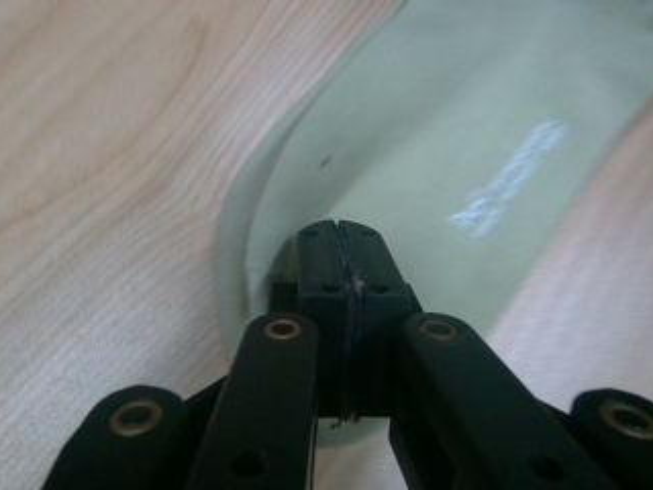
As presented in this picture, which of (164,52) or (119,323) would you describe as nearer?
(119,323)

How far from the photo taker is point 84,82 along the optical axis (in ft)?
0.47

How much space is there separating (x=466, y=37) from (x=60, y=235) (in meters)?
0.13

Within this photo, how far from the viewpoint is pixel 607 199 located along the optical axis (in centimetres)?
13.7

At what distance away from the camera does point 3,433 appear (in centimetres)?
11.0

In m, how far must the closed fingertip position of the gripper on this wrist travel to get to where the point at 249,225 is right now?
0.03

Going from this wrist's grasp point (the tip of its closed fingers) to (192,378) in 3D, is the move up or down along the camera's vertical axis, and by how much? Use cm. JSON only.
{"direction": "down", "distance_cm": 2.8}

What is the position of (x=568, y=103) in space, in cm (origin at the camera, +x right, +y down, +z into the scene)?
(7.1, -4.2, 13.6)

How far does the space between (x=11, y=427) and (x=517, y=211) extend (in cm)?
14.4

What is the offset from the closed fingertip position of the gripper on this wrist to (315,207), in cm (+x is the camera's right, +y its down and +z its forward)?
(-0.4, -1.7, 0.0)

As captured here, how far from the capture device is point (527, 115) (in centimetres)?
12.6

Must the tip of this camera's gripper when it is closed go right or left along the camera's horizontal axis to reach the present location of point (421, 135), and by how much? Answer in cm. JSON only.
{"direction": "right", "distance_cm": 2.4}

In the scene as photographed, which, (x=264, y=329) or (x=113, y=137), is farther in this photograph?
(x=113, y=137)

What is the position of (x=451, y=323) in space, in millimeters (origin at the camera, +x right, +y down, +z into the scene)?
(21, 13, 77)

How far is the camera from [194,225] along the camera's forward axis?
0.13m

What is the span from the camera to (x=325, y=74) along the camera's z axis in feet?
0.48

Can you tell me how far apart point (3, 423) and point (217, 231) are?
0.08 metres

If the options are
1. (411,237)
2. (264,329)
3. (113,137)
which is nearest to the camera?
(264,329)

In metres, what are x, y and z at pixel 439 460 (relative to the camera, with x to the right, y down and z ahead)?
(0.016, 0.031, 0.065)

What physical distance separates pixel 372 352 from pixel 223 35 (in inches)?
4.78

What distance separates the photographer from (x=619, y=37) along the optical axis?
0.467 feet

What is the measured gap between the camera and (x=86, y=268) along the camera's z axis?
12.4 centimetres

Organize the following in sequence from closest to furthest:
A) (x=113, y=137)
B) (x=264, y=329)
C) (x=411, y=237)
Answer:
(x=264, y=329) < (x=411, y=237) < (x=113, y=137)

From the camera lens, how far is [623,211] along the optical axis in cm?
13.6

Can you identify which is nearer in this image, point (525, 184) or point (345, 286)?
point (345, 286)
